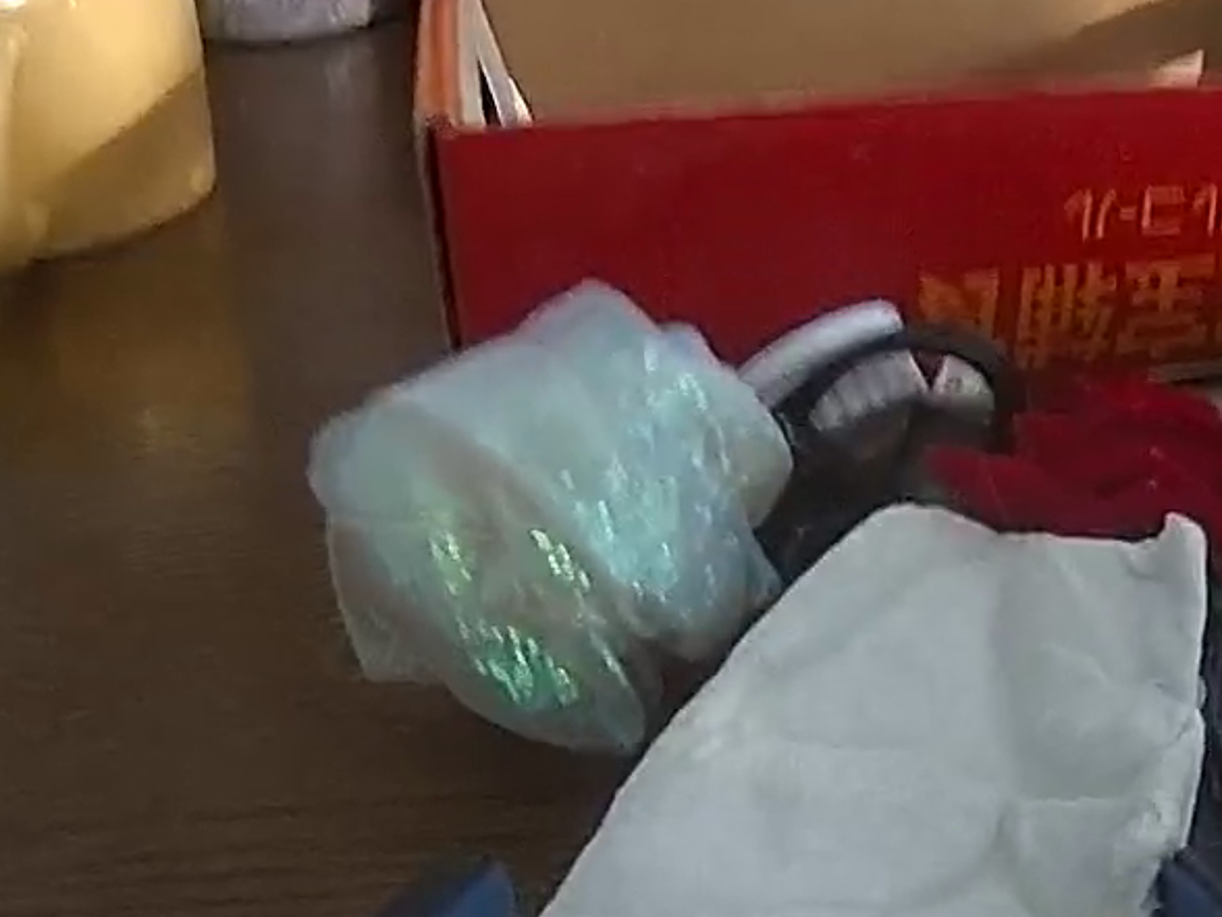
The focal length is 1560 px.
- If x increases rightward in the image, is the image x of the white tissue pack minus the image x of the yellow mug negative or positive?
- positive
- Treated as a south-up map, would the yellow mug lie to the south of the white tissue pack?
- yes
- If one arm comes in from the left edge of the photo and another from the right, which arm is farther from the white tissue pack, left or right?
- left
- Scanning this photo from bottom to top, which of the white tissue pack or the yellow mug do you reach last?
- the yellow mug
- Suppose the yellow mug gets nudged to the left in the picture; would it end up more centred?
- no
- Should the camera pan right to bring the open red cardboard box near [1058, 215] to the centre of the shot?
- yes
